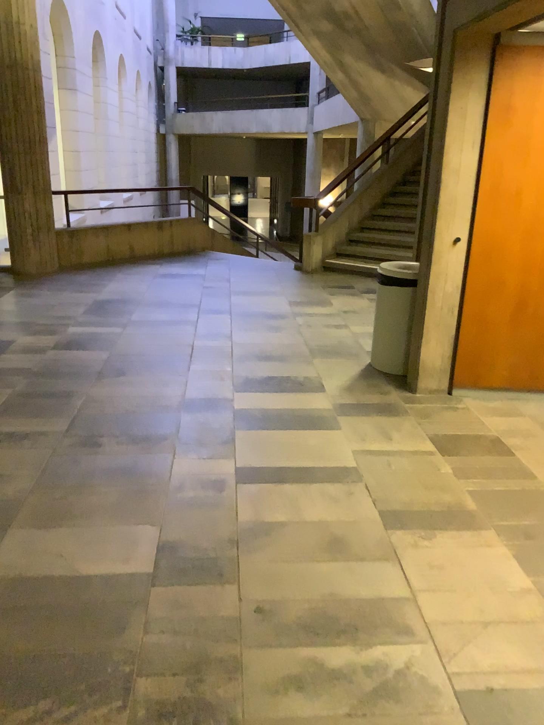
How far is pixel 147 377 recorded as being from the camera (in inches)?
158

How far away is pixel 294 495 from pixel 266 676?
991 mm

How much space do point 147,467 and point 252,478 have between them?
508 millimetres

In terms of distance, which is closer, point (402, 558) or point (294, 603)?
point (294, 603)

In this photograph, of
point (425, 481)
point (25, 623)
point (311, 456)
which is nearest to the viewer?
point (25, 623)

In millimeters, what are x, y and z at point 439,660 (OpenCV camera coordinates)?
(508, 921, 1822)

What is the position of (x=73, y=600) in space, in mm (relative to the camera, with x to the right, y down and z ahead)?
(-655, 817, 2006)

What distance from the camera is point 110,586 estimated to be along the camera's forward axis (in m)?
2.07

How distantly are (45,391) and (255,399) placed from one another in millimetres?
1305

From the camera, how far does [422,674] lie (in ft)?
5.81

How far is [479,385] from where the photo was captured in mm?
3869

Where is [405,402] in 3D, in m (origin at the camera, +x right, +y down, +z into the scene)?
(0.84, 0.30, 3.76)

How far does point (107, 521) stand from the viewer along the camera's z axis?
2.45 meters

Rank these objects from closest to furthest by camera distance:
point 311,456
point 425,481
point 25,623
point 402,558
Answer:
point 25,623
point 402,558
point 425,481
point 311,456

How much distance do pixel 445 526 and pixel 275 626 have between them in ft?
3.00

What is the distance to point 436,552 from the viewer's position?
233cm

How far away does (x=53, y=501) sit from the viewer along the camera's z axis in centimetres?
259

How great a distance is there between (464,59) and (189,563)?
2.93 m

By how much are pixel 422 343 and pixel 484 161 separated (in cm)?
114

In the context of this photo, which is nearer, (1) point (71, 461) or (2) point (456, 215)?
(1) point (71, 461)

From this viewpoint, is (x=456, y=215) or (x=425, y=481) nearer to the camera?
(x=425, y=481)

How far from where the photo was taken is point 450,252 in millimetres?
3619

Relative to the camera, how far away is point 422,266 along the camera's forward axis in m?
3.88
